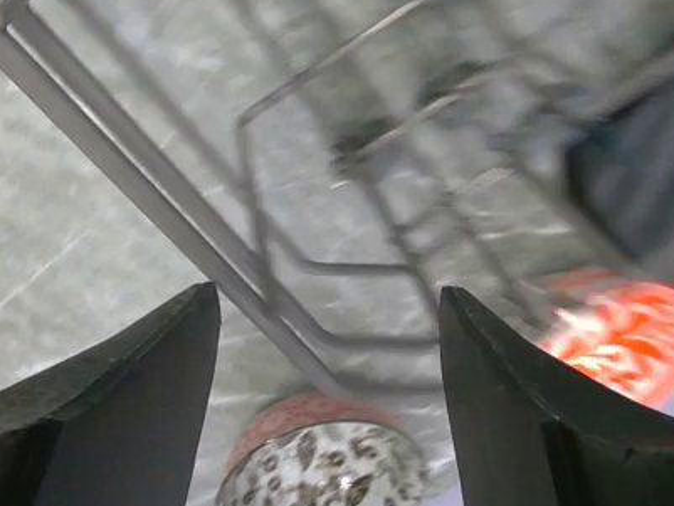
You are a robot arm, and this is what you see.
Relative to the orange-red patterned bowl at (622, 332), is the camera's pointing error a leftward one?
yes
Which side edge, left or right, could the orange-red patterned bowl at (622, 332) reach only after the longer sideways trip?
left
